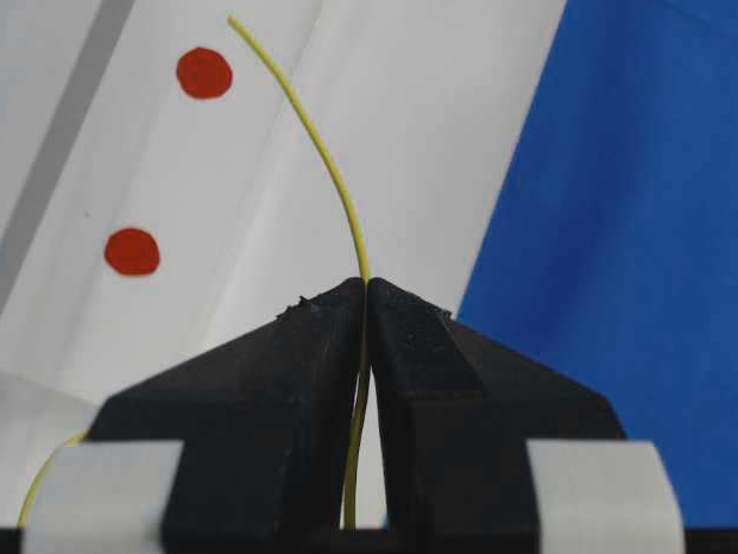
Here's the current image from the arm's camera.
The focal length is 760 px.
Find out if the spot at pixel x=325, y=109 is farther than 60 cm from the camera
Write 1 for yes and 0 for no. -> 0
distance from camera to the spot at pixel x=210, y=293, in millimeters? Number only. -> 255
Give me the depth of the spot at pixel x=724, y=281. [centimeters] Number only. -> 30.3
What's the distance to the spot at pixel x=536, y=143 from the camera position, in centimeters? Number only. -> 28.8
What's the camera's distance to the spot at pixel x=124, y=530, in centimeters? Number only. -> 6.2
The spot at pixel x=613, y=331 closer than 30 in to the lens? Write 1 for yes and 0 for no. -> 1
